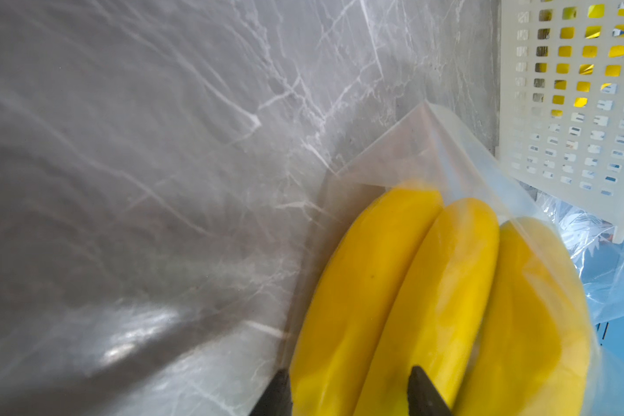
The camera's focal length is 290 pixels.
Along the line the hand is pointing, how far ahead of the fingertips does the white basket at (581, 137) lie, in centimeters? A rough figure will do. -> 15 cm
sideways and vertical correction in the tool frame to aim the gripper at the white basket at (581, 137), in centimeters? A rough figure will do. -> 17 cm right, 4 cm up
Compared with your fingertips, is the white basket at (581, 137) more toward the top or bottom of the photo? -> top
